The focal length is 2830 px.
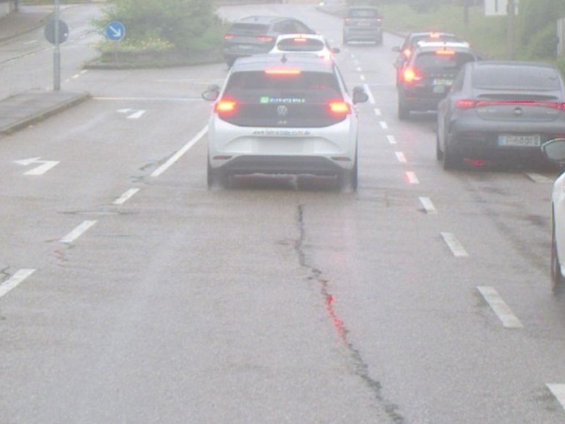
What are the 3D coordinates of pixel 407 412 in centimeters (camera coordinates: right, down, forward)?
(55, 89, 1261)

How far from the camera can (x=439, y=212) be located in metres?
27.5

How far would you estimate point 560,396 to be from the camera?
43.7 feet

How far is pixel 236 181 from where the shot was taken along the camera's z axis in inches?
1259

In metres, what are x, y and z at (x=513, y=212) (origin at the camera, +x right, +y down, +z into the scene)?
(2.24, 0.01, 27.53)

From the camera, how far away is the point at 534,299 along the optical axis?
59.5ft

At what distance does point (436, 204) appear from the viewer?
28877 millimetres

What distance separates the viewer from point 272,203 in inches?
1118

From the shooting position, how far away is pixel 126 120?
4882 centimetres

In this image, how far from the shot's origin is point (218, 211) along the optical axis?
88.3ft

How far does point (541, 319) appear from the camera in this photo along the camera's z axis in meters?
17.2

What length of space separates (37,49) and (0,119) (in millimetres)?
1505

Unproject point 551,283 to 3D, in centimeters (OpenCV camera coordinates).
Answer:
(183, 48, 1945)

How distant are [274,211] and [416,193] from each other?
368 centimetres
